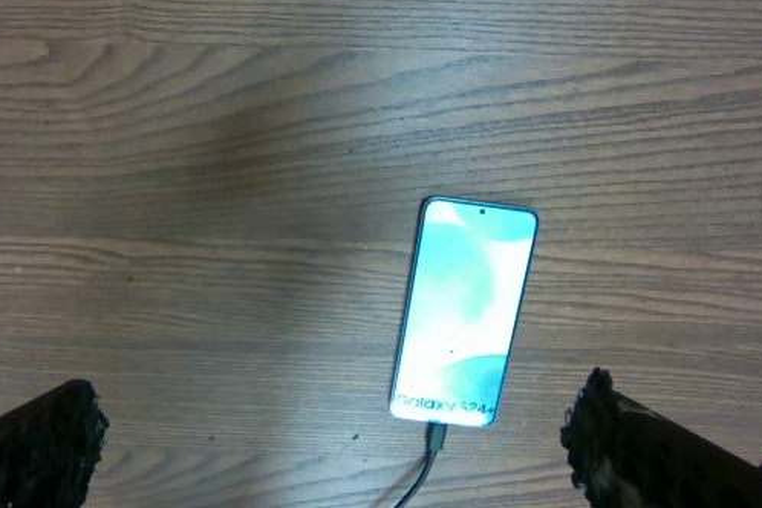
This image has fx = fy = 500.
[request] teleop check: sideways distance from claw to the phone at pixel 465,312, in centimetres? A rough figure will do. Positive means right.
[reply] 8
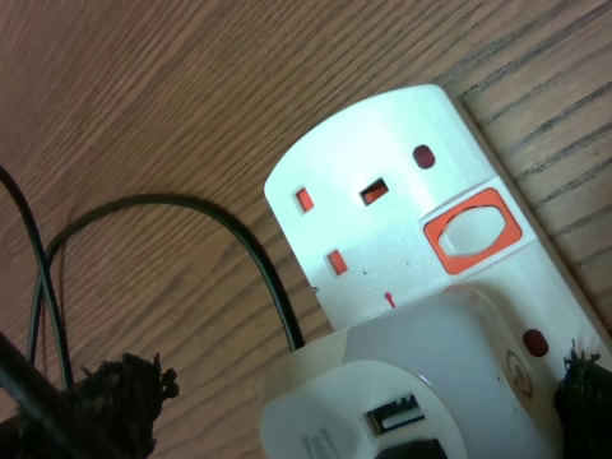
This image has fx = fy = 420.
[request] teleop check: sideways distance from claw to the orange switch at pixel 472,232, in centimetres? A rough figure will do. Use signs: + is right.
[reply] 3
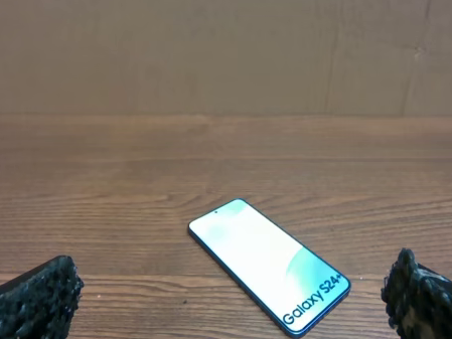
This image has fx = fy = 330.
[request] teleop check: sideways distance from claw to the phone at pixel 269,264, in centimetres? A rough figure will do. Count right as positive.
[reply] 3
